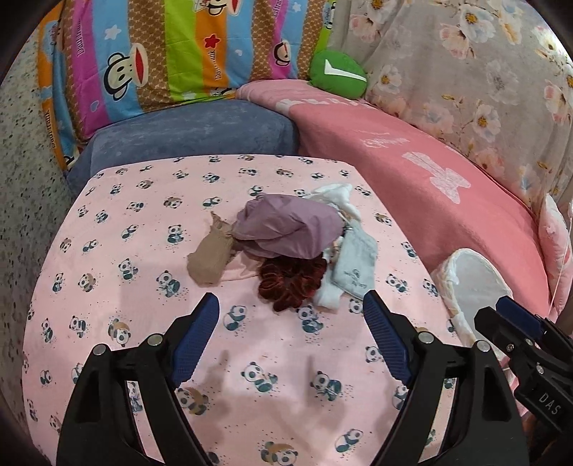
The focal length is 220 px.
1. How far from the camera would you say the beige stocking at [209, 260] is in centimetres? No need to be exact. Spell it out.
twenty-four centimetres
2. Please verify whether the lens is less than 41 centimetres from the grey drawstring pouch at [356, 265].
yes
3. How far is the pink panda-print cloth at [136, 251] from me, looking through this camera in centimetres? No need to be exact. Spell it out.
twenty-five centimetres
4. Is the distance from the camera to the green plush at [336, 73] smaller than the distance from the camera to the white sock at [336, 195]?
no
5. Compute the norm of the vector from the white sock at [336, 195] to the green plush at [336, 73]. I need it in centimetres. No need to be exact. Spell it out.
one hundred eight centimetres
6. Work out how far point [359, 122] is from the camera's viewpoint. I need it in centimetres. No need to be exact. Spell it out.
sixty-eight centimetres
7. Where along the depth axis is point [133, 108], counting from the camera in centimetres? No need to be exact. Spell it out.
fifty-seven centimetres
8. Let me know the depth of the crumpled purple cloth at [290, 222]. I need it in centimetres. No need to be exact. Spell it out.
nineteen centimetres
